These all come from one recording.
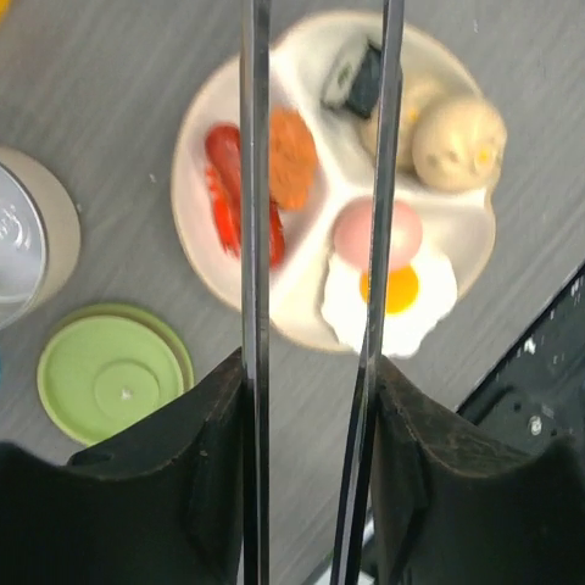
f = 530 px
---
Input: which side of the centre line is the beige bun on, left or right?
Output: right
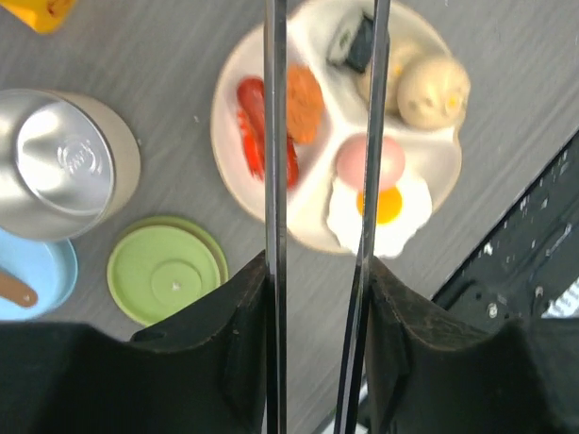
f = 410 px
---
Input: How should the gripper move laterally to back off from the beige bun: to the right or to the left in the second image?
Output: left
